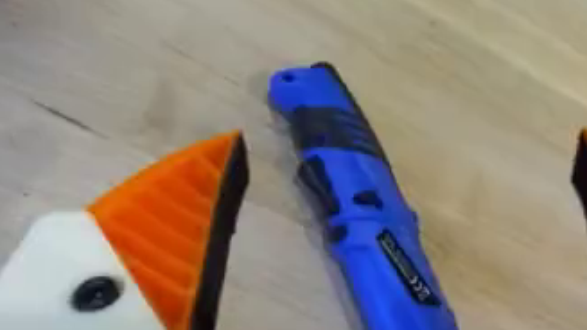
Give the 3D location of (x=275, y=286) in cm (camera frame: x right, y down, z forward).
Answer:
(-0.9, 6.7, 38.1)

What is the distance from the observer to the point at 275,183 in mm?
398

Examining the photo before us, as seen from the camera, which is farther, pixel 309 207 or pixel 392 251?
pixel 309 207

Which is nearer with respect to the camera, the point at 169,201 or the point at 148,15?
the point at 169,201

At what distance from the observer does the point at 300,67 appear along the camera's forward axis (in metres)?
0.425

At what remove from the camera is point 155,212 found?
0.153m

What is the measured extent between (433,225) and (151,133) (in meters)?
0.181

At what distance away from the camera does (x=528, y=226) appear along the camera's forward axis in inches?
17.32

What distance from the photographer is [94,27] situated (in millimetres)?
394

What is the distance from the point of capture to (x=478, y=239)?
0.426 m

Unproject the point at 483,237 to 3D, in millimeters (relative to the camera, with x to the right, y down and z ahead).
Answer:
(126, 49, 428)

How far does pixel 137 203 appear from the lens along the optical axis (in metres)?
0.156

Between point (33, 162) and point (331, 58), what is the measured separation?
0.602 ft

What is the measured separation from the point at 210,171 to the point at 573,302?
0.351 metres

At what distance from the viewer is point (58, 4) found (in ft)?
1.287

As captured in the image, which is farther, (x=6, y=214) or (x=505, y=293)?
(x=505, y=293)

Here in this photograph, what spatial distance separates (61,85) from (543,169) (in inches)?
12.49

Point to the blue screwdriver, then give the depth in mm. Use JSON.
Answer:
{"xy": [367, 226], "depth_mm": 360}
